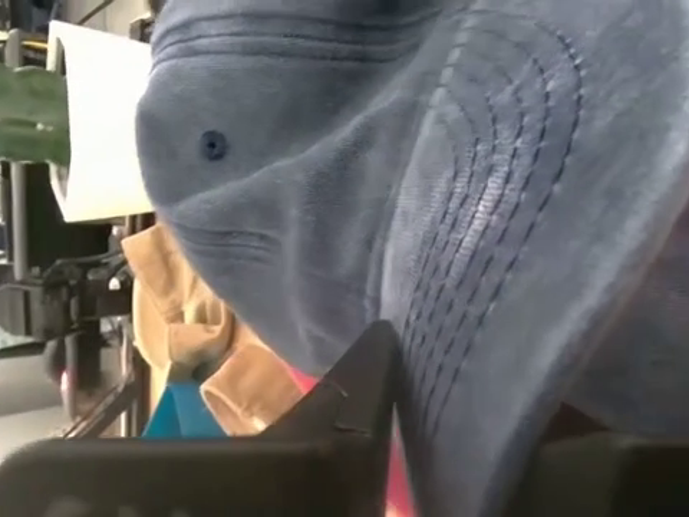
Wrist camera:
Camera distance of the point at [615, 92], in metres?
0.070 metres.
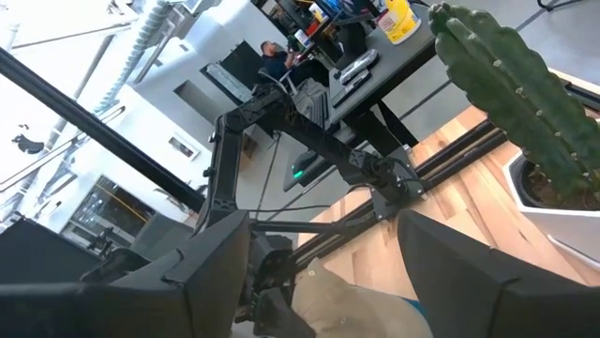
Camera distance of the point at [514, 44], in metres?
0.271 metres.
